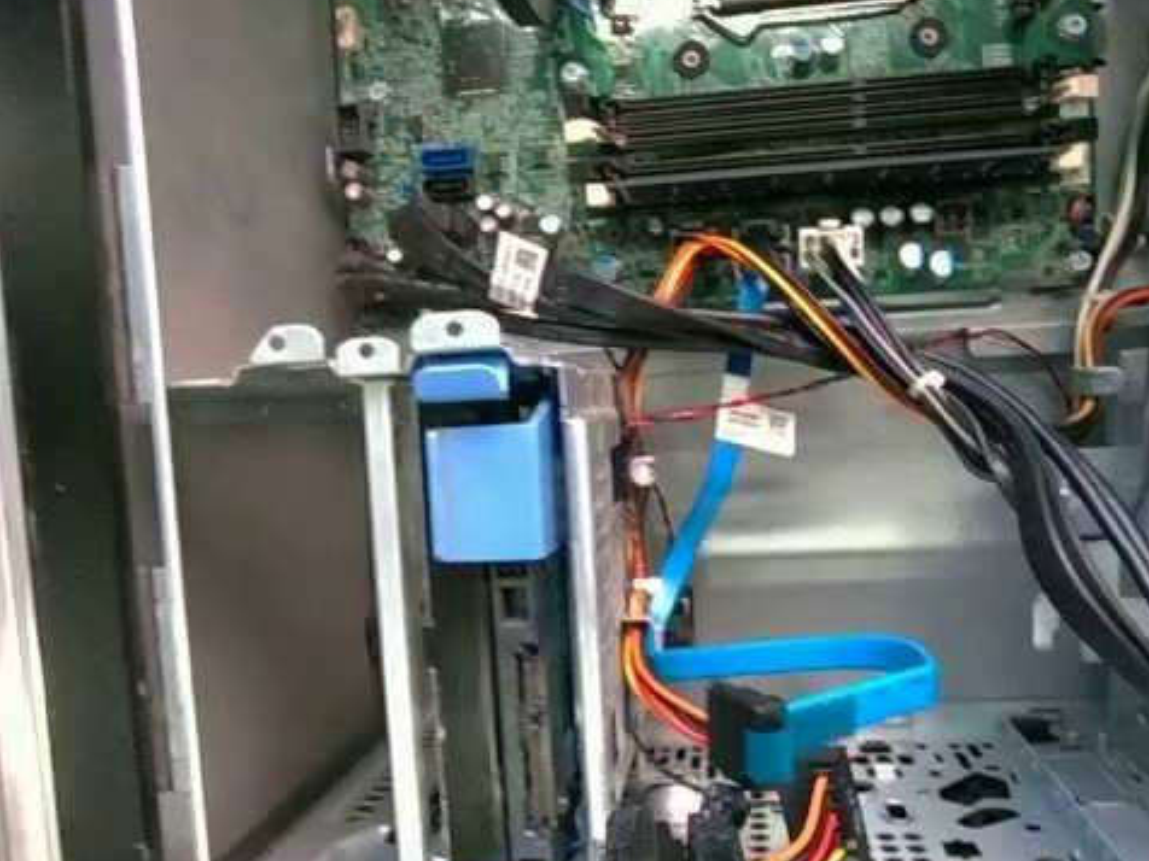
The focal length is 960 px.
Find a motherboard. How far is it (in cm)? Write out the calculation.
Position in the image: (619, 71)
Endpoints: (341, 92), (1094, 92)
Size in pixels = 1094 - 341 = 753 px
Real size ≈ 23.8 cm
Depth = focal length × real size / size in pixels = 960 × 23.8 / 753 = 30.3 cm
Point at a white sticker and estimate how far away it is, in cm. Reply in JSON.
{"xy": [522, 259], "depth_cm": 24.7}
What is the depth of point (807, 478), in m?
0.334
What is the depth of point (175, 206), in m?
0.231
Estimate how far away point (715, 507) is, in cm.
27.6
